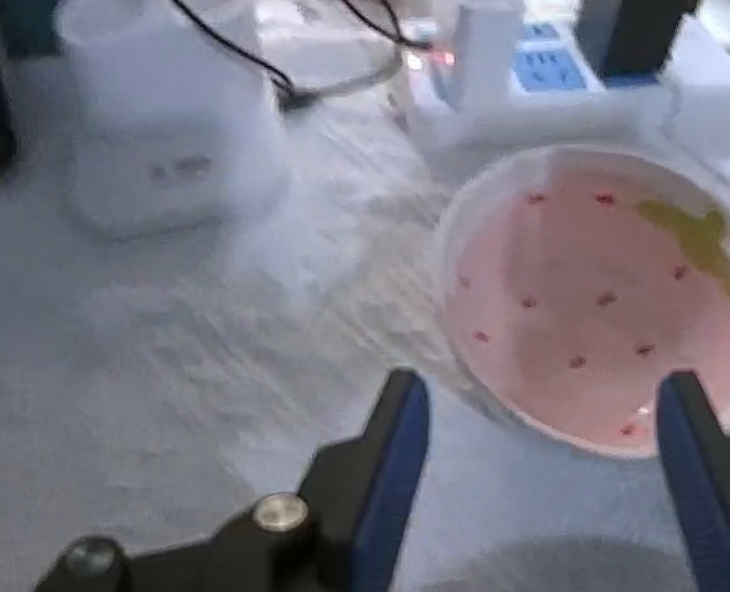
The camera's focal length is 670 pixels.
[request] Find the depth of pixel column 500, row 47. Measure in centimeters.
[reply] Approximately 25.9 centimeters
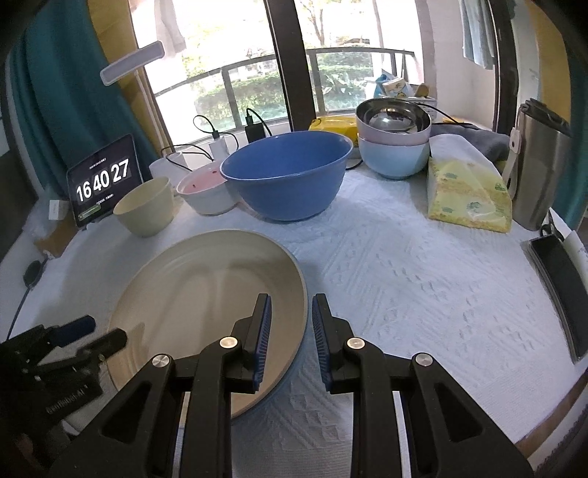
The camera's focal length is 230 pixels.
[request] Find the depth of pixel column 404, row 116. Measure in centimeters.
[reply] Approximately 28.5 centimeters
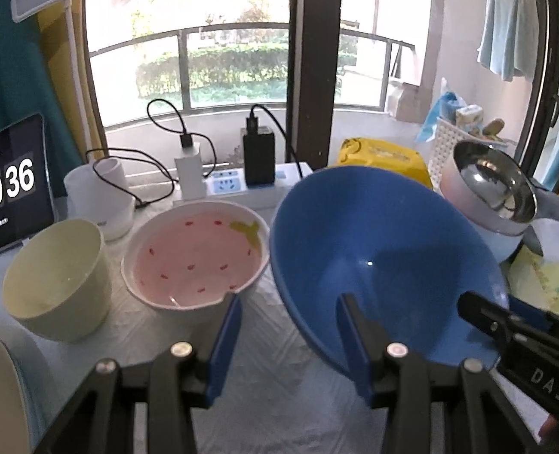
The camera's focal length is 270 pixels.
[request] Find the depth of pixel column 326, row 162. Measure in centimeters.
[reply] Approximately 48.7 centimeters
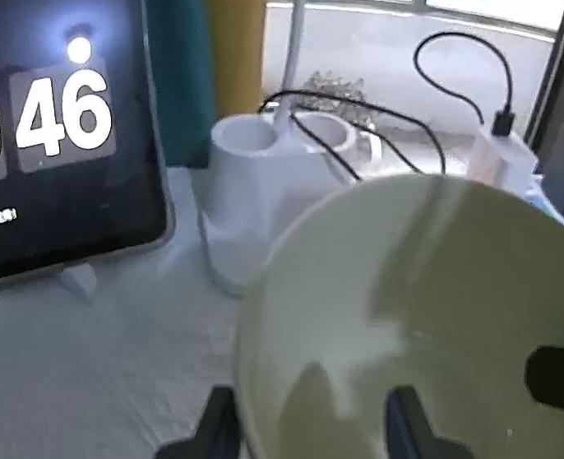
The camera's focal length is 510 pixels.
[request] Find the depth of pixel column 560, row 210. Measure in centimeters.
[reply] Approximately 33.8 centimeters
